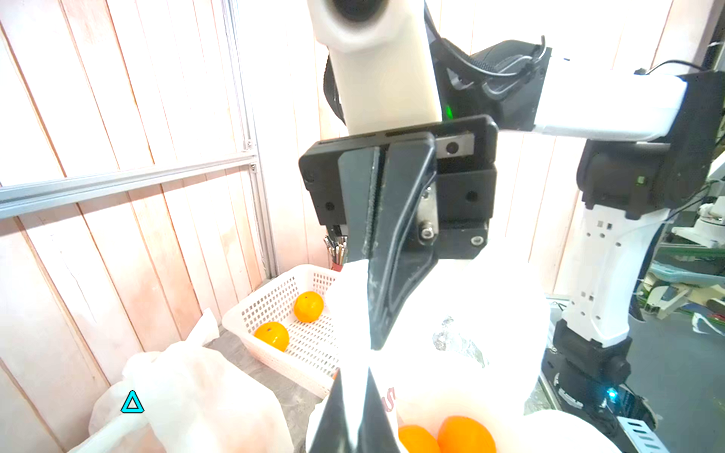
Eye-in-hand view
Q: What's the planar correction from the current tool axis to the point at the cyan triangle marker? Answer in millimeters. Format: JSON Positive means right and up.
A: {"right_mm": -243, "up_mm": -190}
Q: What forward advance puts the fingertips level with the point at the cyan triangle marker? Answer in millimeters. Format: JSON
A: {"estimate_mm": 106}
